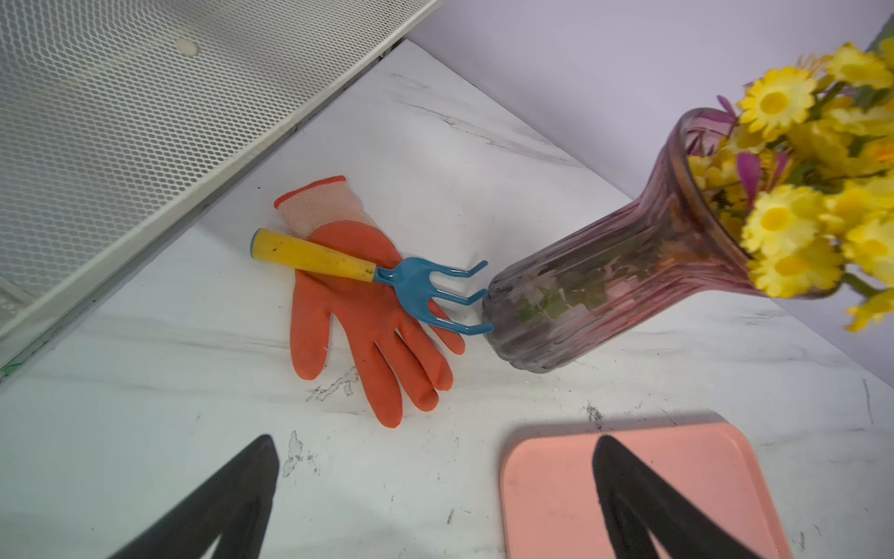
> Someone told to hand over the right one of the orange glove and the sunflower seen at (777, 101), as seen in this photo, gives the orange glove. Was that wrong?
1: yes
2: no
1
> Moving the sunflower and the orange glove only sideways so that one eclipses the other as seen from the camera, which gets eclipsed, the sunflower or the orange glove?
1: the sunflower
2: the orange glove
2
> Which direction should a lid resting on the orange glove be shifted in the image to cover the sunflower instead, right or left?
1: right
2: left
1
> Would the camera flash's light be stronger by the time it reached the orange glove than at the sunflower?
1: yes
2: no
2
